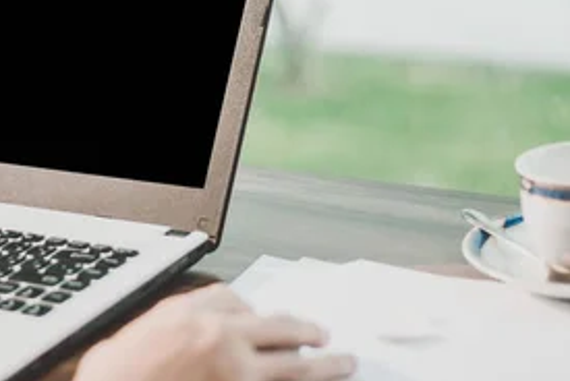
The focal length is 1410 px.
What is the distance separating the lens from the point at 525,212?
3.46 ft

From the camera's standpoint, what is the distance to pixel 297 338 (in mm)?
921

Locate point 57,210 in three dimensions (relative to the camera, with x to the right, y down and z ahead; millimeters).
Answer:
(-192, 17, 1179)

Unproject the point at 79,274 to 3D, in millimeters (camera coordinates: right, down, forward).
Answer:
(-153, 63, 1047)

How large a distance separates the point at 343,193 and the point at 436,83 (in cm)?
148

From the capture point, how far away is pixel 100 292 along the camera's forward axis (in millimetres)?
1014

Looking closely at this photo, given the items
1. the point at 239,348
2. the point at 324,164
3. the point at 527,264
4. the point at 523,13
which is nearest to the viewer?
the point at 239,348

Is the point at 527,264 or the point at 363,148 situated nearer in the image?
the point at 527,264

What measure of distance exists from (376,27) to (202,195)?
144 cm

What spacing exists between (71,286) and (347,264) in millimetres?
230

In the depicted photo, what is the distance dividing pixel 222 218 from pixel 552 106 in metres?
1.38

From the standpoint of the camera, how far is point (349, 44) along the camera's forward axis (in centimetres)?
262

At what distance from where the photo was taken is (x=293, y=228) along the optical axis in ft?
4.02

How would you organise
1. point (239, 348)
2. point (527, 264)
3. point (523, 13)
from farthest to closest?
point (523, 13) → point (527, 264) → point (239, 348)

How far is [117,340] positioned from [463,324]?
25cm

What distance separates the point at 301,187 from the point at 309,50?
4.35 feet

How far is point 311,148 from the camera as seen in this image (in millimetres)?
3039

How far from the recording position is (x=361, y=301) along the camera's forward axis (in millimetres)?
1052

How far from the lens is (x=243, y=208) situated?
128cm

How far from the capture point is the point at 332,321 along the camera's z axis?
1.02 metres

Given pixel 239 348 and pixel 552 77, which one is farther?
pixel 552 77

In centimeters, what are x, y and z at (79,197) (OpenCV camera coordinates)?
(-17, 1, 117)

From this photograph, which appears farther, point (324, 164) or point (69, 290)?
point (324, 164)
